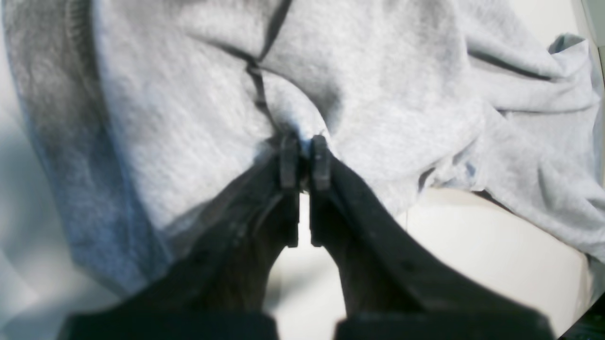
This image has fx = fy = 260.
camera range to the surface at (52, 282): 9.9 centimeters
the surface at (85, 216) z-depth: 9.7 centimeters
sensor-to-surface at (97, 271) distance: 9.9 centimeters
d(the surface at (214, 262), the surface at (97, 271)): 7.4 centimeters
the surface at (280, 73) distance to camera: 12.3 centimeters
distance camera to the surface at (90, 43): 9.4 centimeters
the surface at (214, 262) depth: 6.0 centimeters
